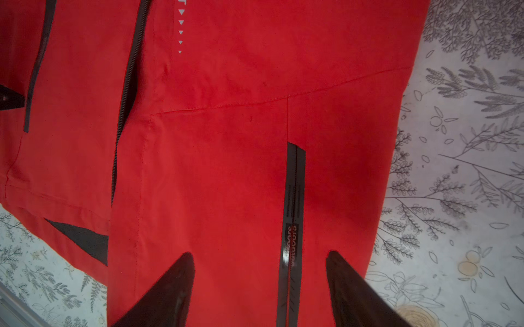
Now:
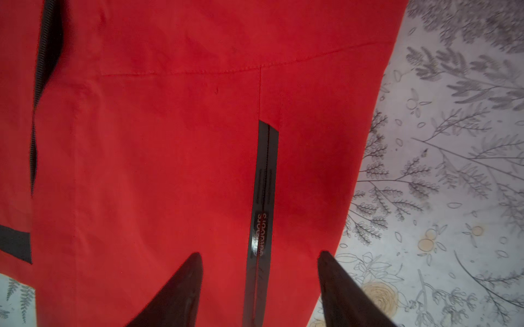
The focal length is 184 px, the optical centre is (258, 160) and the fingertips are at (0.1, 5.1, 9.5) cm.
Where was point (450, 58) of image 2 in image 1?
[476, 75]
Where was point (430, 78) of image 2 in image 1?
[454, 96]
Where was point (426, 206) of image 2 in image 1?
[464, 225]
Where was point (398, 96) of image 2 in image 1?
[420, 115]
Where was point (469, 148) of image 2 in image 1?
[509, 164]
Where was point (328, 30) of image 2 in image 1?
[344, 62]
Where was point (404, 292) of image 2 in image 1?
[445, 320]
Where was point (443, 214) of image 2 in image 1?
[486, 235]
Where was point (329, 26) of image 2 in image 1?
[345, 58]
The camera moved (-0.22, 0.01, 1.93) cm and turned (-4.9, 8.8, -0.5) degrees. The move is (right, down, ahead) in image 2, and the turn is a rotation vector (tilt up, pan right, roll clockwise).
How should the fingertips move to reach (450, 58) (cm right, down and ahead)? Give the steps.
In image 1: (476, 75)
Lens distortion: small
With the camera's turn undone = (476, 75) rotated by (4.9, -8.8, 0.5) degrees = (425, 71)
Disparity in x = 425 - 450 = -25 px
Pixels from centre = 425 - 258 = 167 px
Depth = (focal length × move right - pixels from centre × move ahead) / disparity = (184 × (-0.22) - 167 × 1.93) / (-25) = (-40.48 - 322.31) / (-25) = -362.79 / (-25) = 14.5 cm
Right of the camera ≈ 15.2 cm
Down from the camera ≈ -7.5 cm
Offset = (right, down, depth) - fingertips = (15.2, -7.5, 14.5) - (0.1, 5.1, 9.5) = (15.1, -12.6, 5.0) cm
Is that point where the fingertips would close? no
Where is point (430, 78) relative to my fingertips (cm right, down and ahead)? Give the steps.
In image 1: (454, 96)
Lens distortion: small
With the camera's turn undone = (454, 96) rotated by (4.9, -8.8, 0.5) degrees = (407, 89)
Disparity in x = 407 - 430 = -23 px
Pixels from centre = 407 - 258 = 149 px
Depth = (focal length × move right - pixels from centre × move ahead) / disparity = (184 × (-0.22) - 149 × 1.93) / (-23) = (-40.48 - 287.57) / (-23) = -328.05 / (-23) = 14.3 cm
Right of the camera ≈ 13.4 cm
Down from the camera ≈ -6.0 cm
Offset = (right, down, depth) - fingertips = (13.4, -6.0, 14.3) - (0.1, 5.1, 9.5) = (13.3, -11.1, 4.8) cm
Is that point where the fingertips would close? no
